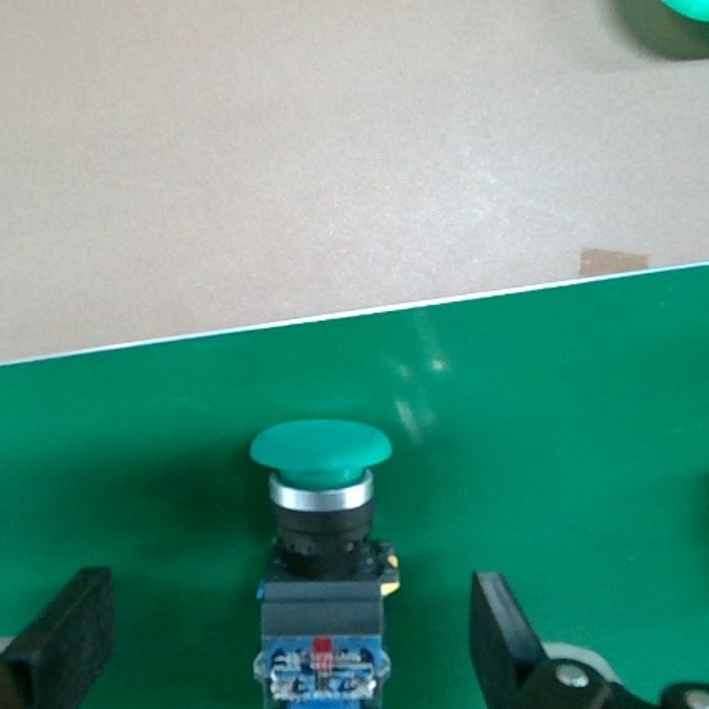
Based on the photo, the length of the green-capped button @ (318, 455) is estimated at 40 millimetres.
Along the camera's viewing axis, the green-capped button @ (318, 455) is 172 millimetres out.
